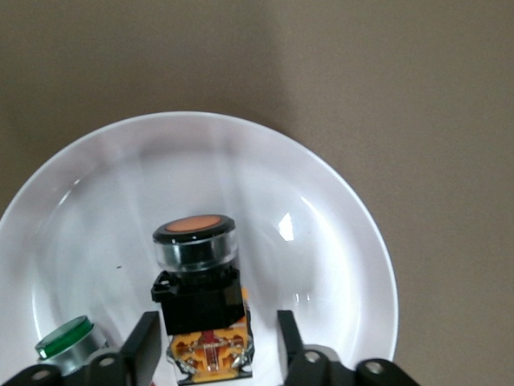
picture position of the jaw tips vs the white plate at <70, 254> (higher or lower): lower
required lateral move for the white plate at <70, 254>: left
